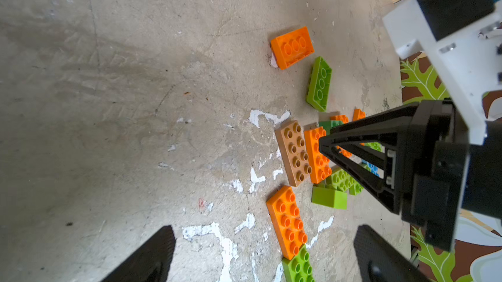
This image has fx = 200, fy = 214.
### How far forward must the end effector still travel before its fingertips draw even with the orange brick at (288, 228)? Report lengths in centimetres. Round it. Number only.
8

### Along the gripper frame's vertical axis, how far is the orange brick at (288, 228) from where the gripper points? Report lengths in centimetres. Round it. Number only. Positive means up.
-10

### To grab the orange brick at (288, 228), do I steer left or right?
right

